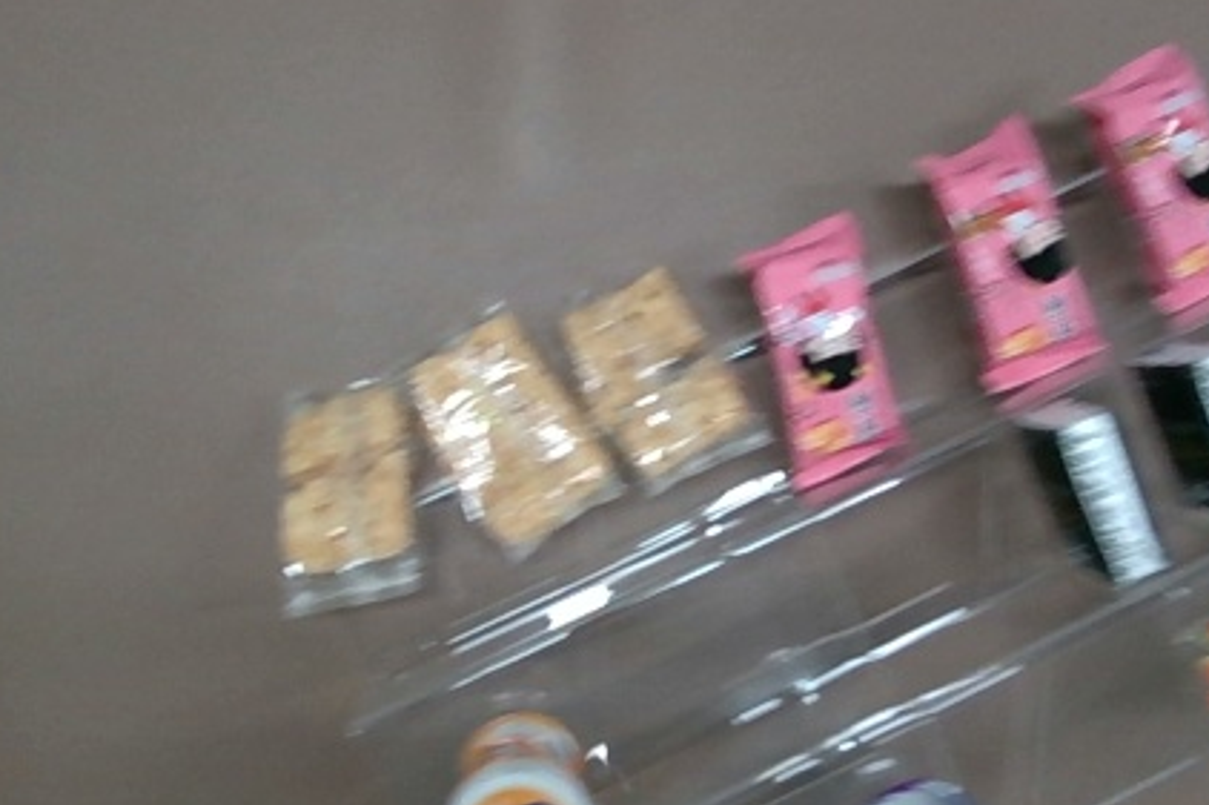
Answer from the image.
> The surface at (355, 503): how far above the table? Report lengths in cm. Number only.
5.0
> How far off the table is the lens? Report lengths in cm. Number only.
58.9
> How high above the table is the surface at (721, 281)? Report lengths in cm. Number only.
0.0
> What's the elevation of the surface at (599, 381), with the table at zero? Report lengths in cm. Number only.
3.4
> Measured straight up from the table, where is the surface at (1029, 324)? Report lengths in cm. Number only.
6.6
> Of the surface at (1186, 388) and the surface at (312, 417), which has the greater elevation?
surface at (1186, 388)
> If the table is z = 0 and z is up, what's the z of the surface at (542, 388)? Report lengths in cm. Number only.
3.5
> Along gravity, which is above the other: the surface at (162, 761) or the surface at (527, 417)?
surface at (527, 417)
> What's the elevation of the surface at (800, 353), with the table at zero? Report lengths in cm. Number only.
6.6
